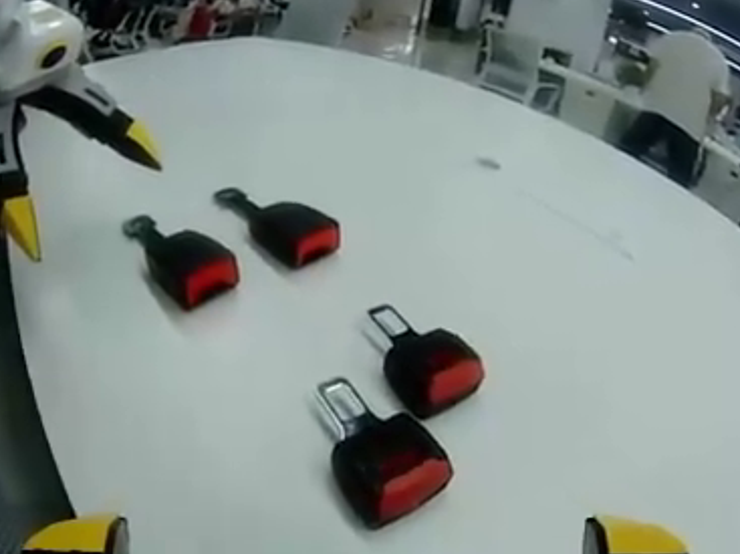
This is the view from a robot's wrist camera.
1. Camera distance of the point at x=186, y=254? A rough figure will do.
about 30 cm
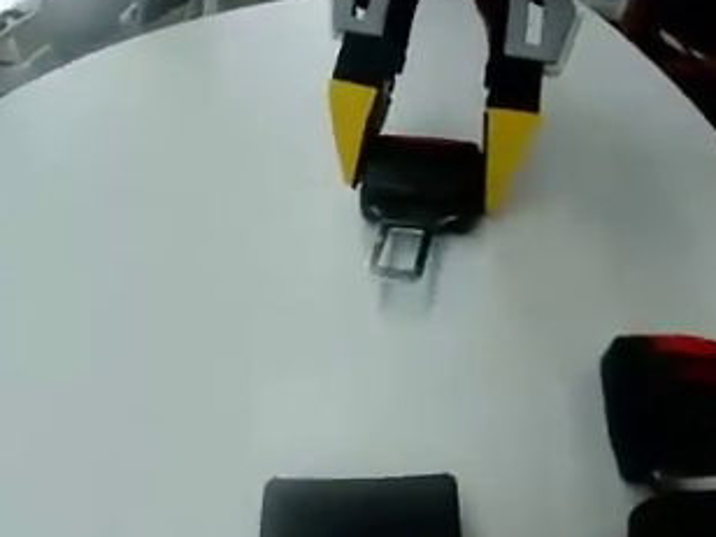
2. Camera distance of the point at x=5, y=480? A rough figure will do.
about 15 cm
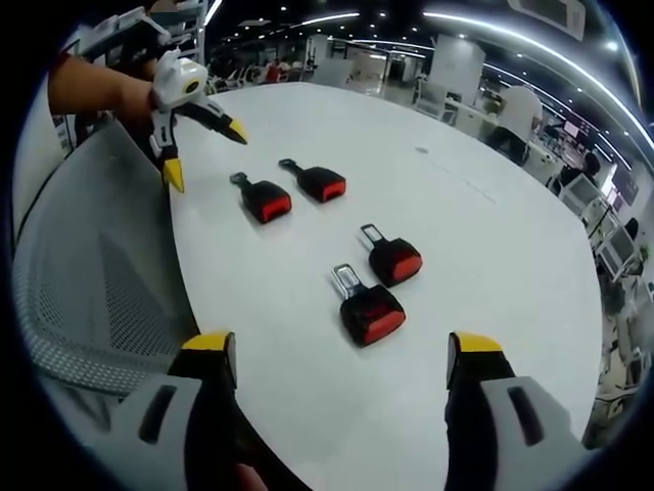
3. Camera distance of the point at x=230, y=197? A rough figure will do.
about 32 cm
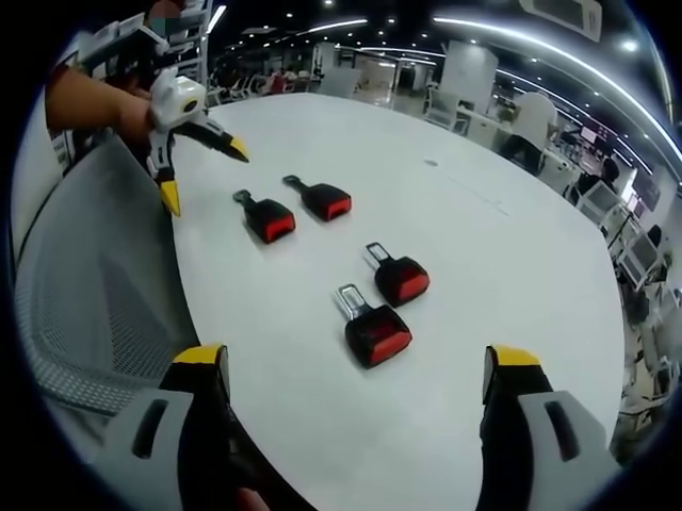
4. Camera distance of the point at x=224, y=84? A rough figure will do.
about 264 cm
